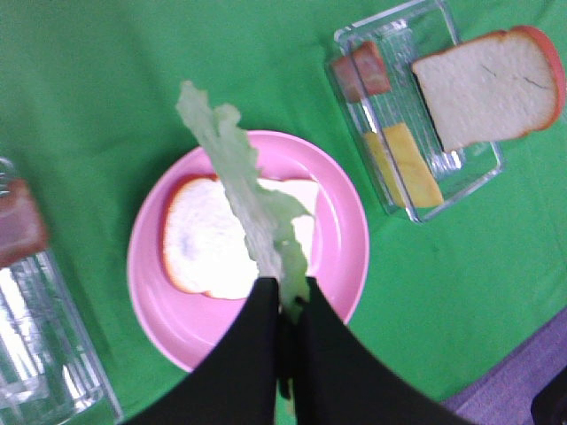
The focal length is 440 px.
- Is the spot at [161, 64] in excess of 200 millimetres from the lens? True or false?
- true
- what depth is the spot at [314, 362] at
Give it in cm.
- approximately 7.7 centimetres
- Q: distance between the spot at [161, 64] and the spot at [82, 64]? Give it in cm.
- approximately 5.9 centimetres
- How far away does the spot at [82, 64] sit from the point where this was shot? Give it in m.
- approximately 0.338 metres
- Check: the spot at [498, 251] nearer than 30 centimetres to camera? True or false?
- false
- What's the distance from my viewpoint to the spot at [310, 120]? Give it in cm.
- approximately 41.8 centimetres
